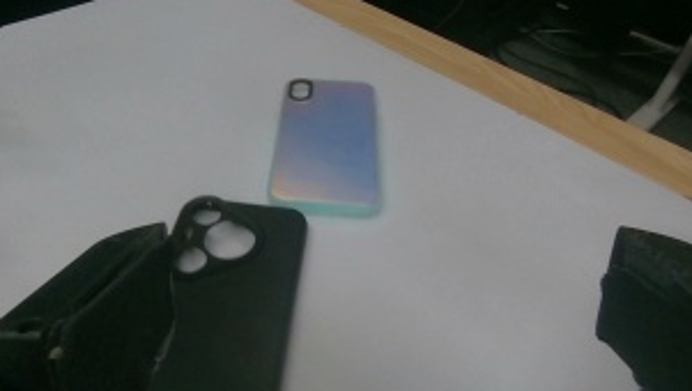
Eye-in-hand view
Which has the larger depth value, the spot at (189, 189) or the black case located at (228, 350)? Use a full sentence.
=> Of the spot at (189, 189) and the black case located at (228, 350), the more distant from the viewpoint is the spot at (189, 189).
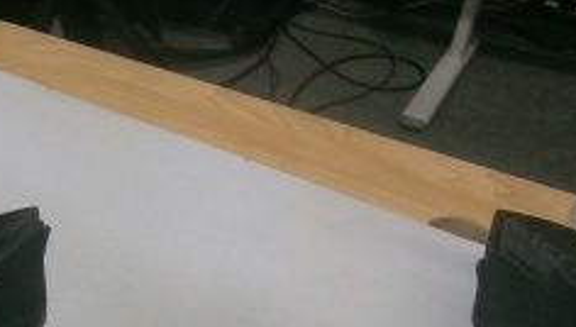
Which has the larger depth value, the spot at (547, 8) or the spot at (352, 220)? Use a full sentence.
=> Of the spot at (547, 8) and the spot at (352, 220), the more distant from the viewpoint is the spot at (547, 8).
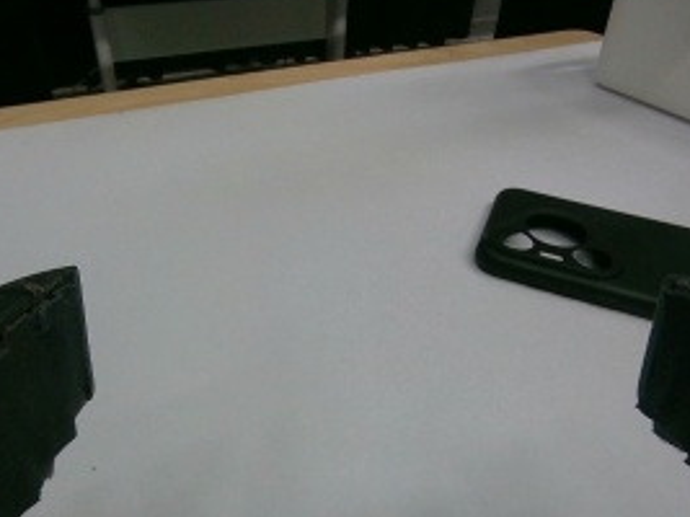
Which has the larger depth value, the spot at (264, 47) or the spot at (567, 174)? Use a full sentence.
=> Of the spot at (264, 47) and the spot at (567, 174), the more distant from the viewpoint is the spot at (264, 47).
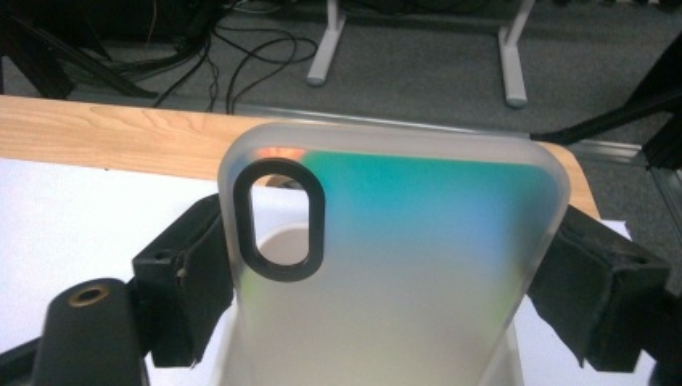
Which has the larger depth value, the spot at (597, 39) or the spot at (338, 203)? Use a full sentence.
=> Of the spot at (597, 39) and the spot at (338, 203), the more distant from the viewpoint is the spot at (597, 39).
